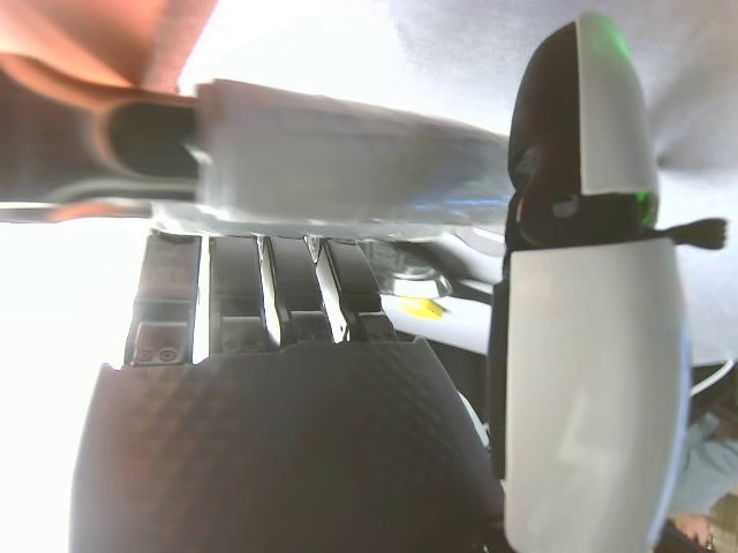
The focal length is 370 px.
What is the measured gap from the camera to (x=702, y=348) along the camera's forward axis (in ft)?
1.18

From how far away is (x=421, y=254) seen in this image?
1.124 ft
